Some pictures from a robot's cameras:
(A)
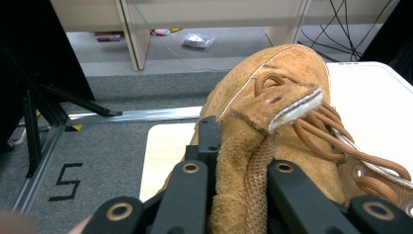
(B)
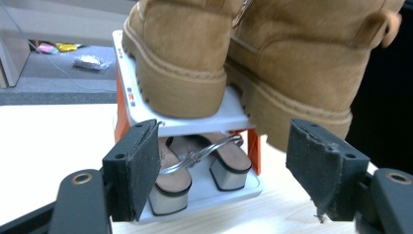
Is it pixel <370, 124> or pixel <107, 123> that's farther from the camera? pixel <370, 124>
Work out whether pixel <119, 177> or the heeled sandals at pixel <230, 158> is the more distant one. heeled sandals at pixel <230, 158>
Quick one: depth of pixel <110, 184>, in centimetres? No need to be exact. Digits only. 7
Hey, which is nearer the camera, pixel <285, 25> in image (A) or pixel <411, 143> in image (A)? pixel <411, 143> in image (A)
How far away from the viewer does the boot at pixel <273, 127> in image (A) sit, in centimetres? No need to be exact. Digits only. 8
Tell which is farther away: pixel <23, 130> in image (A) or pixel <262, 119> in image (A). pixel <23, 130> in image (A)
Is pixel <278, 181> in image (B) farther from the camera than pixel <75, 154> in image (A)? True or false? false
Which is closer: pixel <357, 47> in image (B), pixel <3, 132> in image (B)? pixel <357, 47> in image (B)
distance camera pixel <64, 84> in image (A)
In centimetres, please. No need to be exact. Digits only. 117
